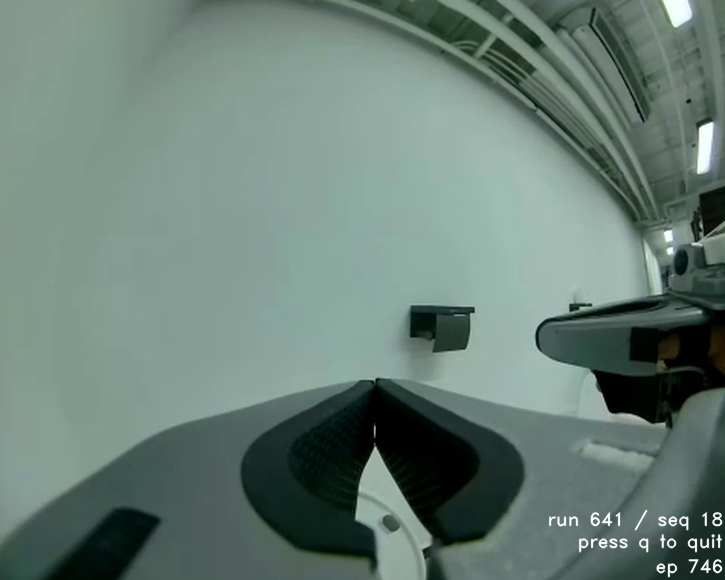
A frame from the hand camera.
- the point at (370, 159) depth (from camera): 73 centimetres.
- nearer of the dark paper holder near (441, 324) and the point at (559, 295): The dark paper holder near (441, 324).
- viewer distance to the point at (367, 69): 76 centimetres.
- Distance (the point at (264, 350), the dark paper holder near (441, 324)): 50 centimetres.
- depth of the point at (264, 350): 59 centimetres.
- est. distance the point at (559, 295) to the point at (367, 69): 160 centimetres.
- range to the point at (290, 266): 63 centimetres.
